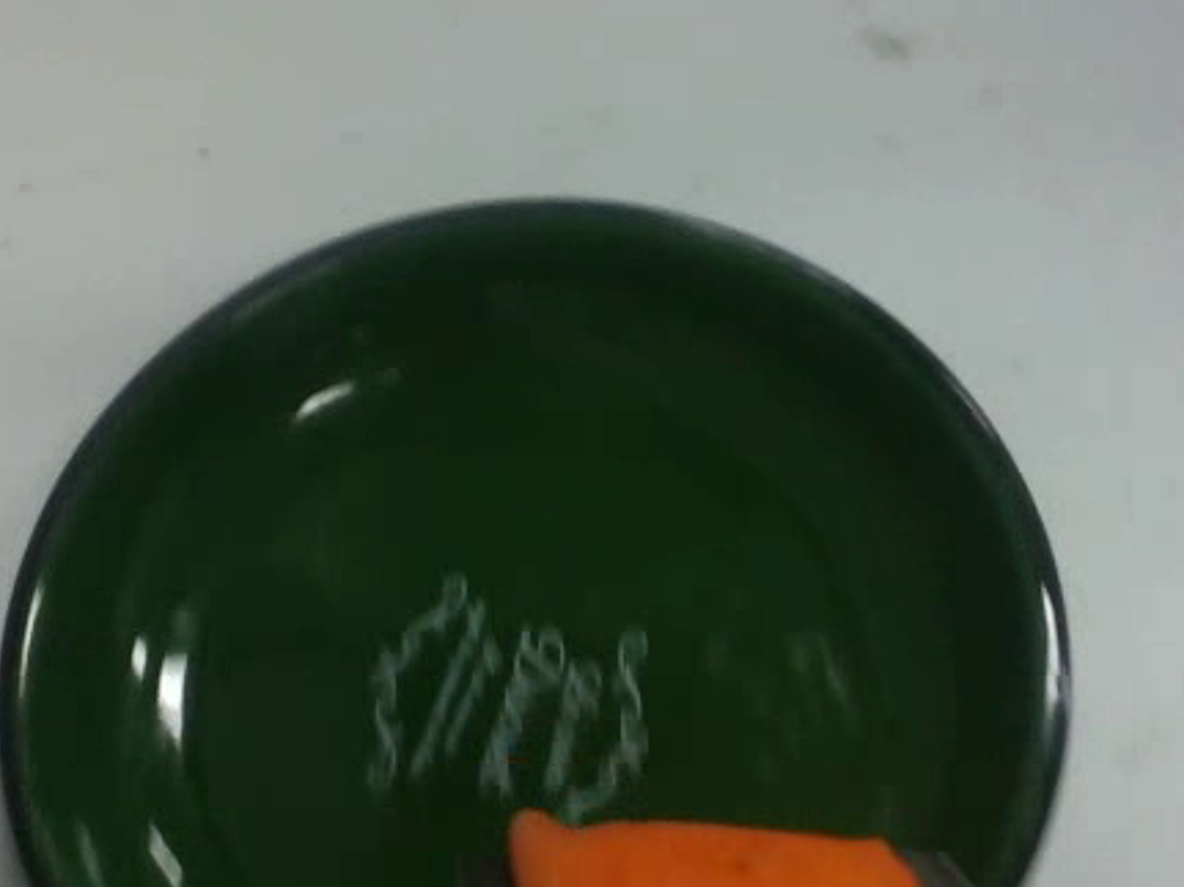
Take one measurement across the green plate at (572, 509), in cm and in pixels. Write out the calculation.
Actual size ≈ 21.3 cm
Edge pixels: (1, 676), (1031, 508)
Size in the image = sqrt((1031 - 1)^2 + (676 - 508)^2) = 1044 px
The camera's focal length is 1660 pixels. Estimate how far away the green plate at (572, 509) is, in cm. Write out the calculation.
Depth = focal length * actual size / size in the image = 1660 * 21.3 / 1044 = 33.9 cm
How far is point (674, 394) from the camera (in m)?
0.373
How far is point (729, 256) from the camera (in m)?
0.358
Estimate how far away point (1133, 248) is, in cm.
38.4
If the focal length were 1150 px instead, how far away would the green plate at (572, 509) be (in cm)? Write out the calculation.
Depth = focal length * actual size / size in the image = 1150 * 21.3 / 1044 = 23.5 cm
